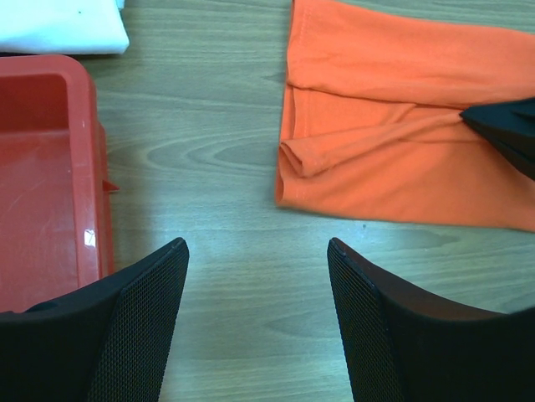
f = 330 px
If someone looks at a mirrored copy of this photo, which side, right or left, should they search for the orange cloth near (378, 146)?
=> Left.
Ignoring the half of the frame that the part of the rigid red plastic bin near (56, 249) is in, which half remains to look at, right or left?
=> Right.
